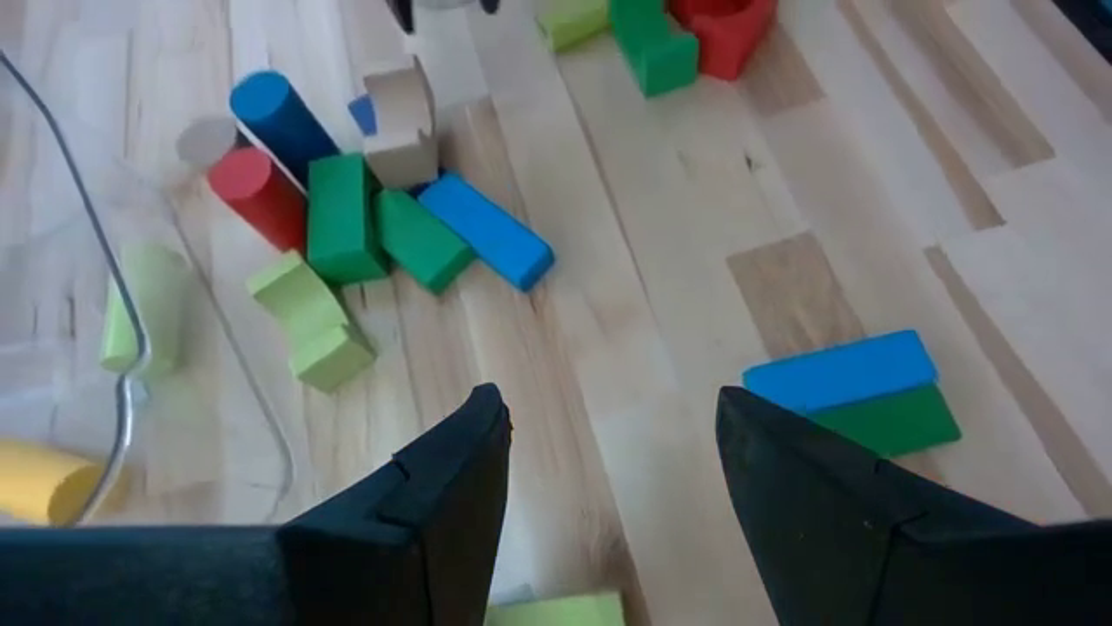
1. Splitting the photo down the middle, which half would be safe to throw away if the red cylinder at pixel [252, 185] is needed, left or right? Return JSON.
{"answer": "right"}
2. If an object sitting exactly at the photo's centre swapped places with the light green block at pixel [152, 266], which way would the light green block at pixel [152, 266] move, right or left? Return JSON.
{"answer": "right"}
